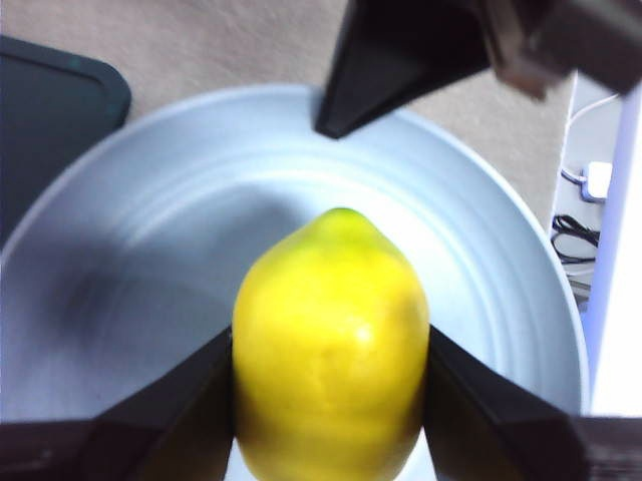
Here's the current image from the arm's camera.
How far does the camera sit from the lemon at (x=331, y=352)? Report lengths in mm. 98
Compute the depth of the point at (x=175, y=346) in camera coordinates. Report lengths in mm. 209
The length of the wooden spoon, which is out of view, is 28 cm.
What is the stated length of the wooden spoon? 28 cm
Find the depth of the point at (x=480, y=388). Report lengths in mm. 95
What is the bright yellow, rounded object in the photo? A lemon
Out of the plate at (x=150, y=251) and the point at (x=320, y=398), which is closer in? point at (x=320, y=398)
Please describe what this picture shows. A close view from a gripper shows a yellow lemon above a pale round plate on a brownish surface, with dark gripper parts at the edges.
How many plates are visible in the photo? There is one plate.
